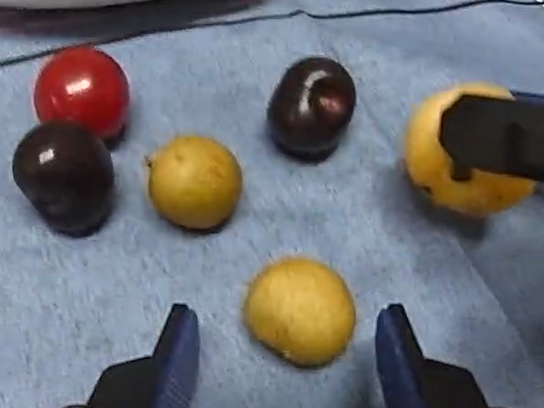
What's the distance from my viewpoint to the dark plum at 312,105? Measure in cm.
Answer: 17 cm
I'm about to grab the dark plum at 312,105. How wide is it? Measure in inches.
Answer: 1 in
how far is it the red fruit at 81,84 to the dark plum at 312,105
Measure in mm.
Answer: 70 mm
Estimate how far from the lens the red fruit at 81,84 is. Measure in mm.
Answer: 156 mm
